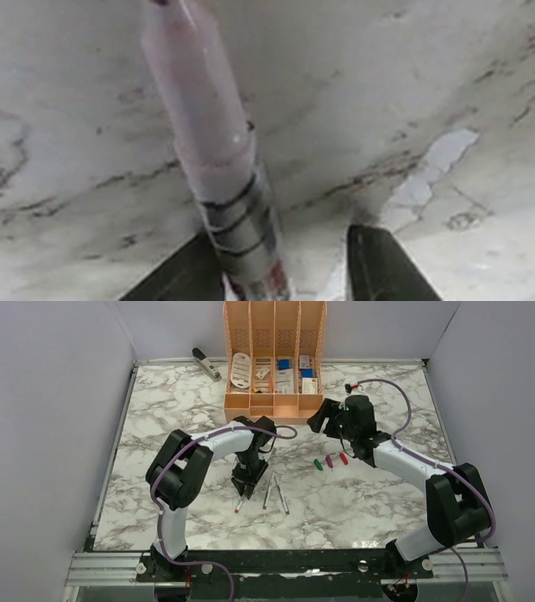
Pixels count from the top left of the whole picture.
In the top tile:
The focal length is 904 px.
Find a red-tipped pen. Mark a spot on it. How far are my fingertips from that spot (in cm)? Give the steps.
Where the fingertips would meet: pixel (281, 246), depth ≈ 14.9 cm
Red-tipped pen: pixel (198, 111), depth ≈ 10.6 cm
Ahead = object depth − fingertip depth = 10.6 − 14.9 = -4.3 cm
Right of the fingertips ≈ -0.8 cm
Down from the fingertips ≈ -2.1 cm
Total distance = √(ahead² + right² + down²) = √((-4.3)² + (-0.8)² + (-2.1)²) = 4.9 cm
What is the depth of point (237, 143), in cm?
11.4
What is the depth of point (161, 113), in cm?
11.4
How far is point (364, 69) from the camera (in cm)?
11.1
